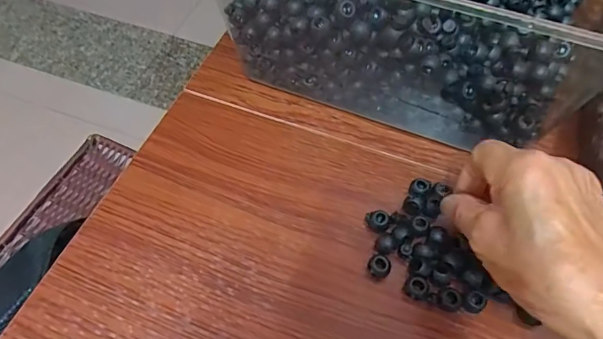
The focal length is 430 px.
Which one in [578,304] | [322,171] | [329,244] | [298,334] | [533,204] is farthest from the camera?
[322,171]

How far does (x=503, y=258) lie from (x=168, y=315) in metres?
0.213

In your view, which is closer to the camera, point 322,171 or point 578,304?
point 578,304

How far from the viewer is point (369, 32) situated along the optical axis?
0.301m

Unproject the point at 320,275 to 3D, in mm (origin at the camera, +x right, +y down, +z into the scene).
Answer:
(13, 75, 306)

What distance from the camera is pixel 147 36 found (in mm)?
1268

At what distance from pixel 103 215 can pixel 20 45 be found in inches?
47.74

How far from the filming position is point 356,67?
33.2 centimetres

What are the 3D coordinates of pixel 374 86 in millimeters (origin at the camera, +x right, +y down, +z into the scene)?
(58, -66, 339)

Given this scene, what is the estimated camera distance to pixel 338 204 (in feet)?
1.103

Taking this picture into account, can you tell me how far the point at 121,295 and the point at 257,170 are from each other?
0.443ft

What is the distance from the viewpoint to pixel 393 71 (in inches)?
12.56

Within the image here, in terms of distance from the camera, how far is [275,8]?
335 millimetres

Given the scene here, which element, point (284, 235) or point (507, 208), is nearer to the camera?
point (507, 208)

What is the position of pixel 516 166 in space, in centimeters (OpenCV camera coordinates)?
(11.1, -0.1, 22.3)

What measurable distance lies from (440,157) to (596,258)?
172 millimetres

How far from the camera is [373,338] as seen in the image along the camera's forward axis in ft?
0.934

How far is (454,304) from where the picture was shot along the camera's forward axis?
0.943ft

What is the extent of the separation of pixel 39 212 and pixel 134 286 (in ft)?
1.115

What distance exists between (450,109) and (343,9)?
0.110 m

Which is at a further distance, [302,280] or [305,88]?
[305,88]

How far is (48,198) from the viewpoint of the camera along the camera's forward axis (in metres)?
0.564

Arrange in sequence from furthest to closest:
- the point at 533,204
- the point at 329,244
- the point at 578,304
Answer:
the point at 329,244, the point at 533,204, the point at 578,304
